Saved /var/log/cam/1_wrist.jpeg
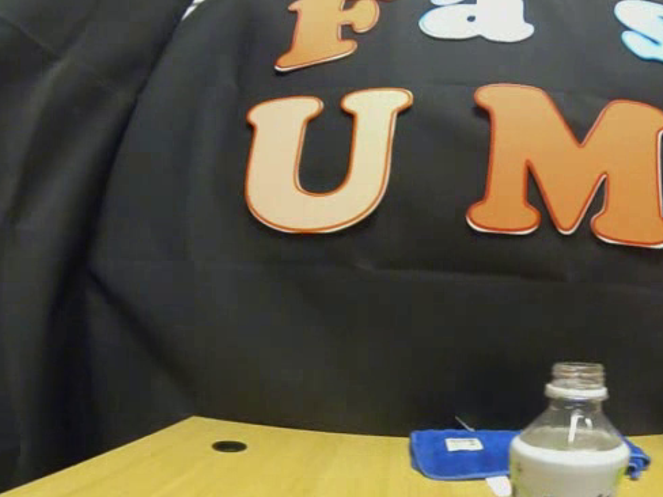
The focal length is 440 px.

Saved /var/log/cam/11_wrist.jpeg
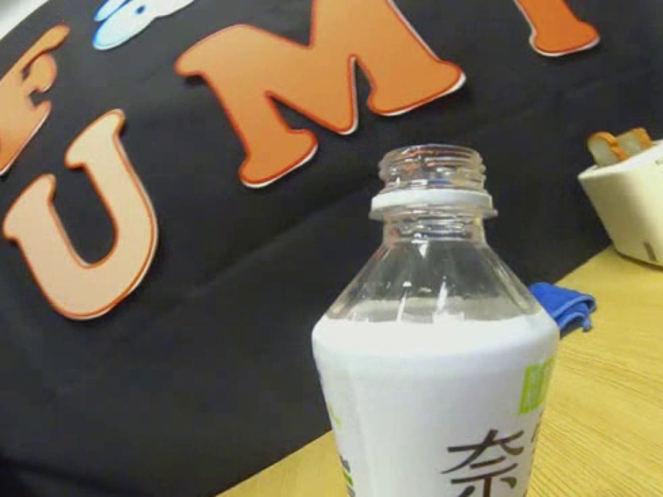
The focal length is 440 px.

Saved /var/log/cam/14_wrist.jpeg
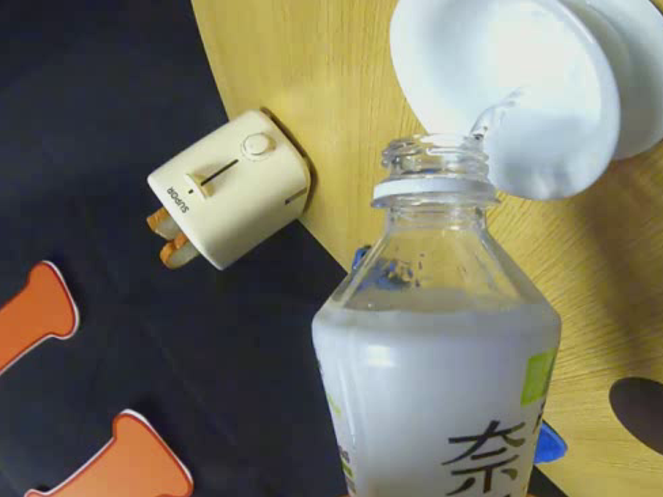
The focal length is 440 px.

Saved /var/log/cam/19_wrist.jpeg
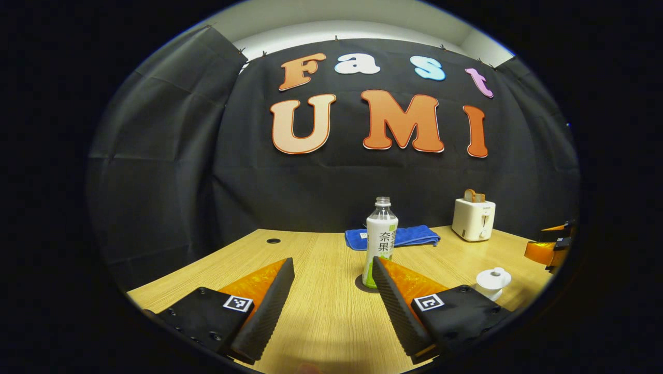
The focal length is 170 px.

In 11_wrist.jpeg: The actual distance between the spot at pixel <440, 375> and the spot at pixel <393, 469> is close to 29 mm.
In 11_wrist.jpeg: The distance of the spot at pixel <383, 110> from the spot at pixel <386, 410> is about 608 mm.
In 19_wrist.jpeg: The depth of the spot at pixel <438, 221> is 323 mm.
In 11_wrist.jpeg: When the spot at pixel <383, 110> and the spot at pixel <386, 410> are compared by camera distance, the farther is the spot at pixel <383, 110>.
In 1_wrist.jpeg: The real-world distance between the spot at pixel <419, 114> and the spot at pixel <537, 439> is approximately 755 mm.
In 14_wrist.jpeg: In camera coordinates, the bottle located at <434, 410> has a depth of 74 mm.
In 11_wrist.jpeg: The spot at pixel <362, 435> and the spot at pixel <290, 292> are 536 mm apart.
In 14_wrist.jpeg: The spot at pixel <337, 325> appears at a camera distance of 84 mm.
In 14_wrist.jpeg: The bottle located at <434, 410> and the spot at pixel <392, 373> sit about 12 mm from each other.
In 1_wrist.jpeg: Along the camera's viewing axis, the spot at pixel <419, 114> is 804 mm out.
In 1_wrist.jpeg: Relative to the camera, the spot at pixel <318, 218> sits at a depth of 825 mm.
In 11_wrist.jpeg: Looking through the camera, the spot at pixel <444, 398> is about 76 mm away.
